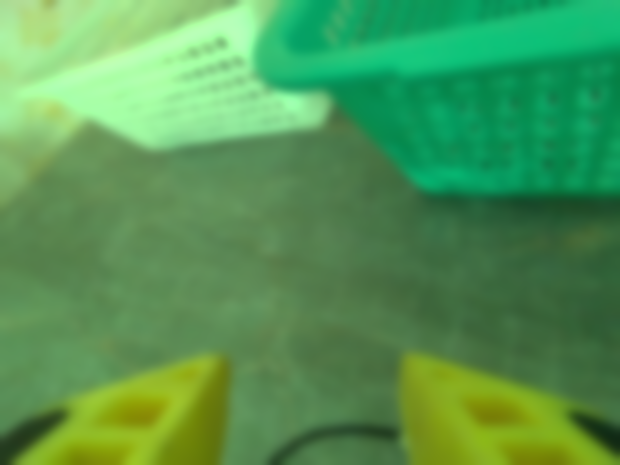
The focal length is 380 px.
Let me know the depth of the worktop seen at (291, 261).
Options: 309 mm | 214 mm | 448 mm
214 mm
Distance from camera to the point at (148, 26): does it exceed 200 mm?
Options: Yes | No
Yes
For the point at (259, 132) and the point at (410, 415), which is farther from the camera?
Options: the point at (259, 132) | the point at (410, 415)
the point at (259, 132)
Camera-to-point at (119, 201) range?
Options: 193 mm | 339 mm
339 mm
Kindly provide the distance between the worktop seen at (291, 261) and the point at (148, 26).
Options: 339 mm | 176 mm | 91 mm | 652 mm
339 mm
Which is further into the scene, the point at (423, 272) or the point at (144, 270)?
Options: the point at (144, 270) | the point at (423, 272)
the point at (144, 270)
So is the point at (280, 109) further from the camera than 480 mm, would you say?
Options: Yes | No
No
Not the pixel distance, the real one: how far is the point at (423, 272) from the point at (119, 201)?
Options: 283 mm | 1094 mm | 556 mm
283 mm
